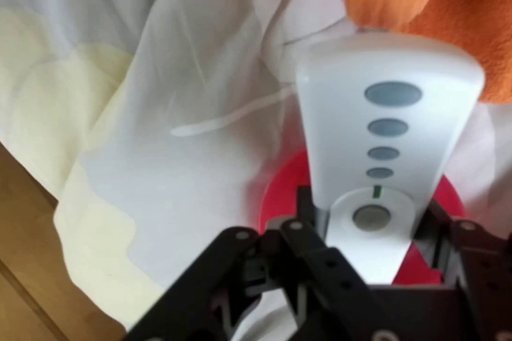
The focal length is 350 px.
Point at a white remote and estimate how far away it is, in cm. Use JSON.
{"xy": [389, 84], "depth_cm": 10.1}
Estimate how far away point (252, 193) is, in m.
0.220
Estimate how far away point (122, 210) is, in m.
0.213
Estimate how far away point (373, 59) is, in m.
0.098
